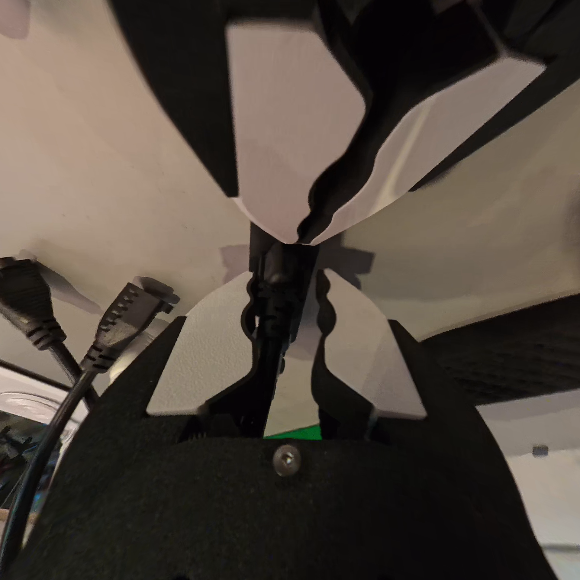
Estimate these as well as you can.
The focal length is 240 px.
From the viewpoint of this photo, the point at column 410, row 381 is 7.0 cm away.
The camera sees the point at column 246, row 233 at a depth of 15.7 cm.
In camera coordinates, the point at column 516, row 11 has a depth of 3.8 cm.
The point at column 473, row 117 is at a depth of 5.7 cm.
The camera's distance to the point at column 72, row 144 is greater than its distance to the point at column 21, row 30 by 2.7 cm.
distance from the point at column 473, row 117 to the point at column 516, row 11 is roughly 2.0 cm
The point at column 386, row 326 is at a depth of 9.0 cm.
